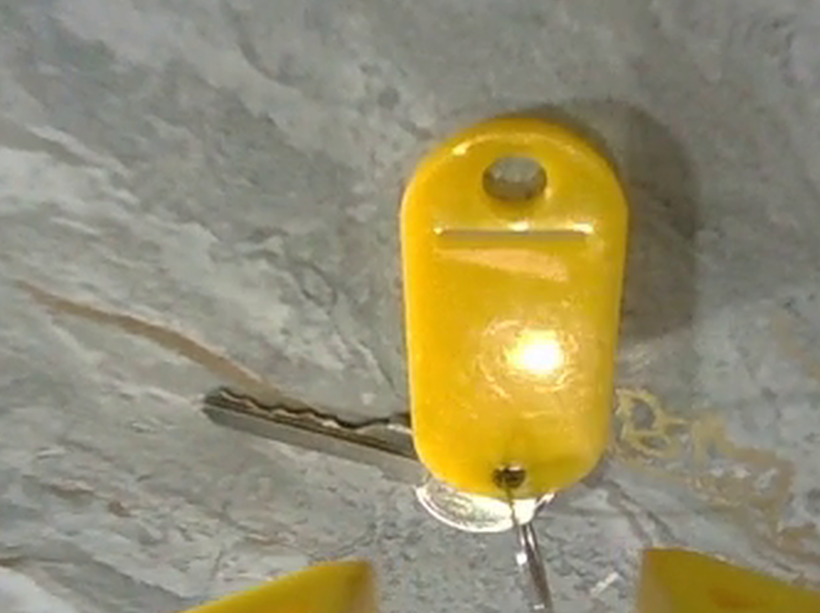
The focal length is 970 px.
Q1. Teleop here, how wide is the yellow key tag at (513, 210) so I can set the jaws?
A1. approximately 2.2 centimetres

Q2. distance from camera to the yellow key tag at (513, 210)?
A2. approximately 9.2 centimetres

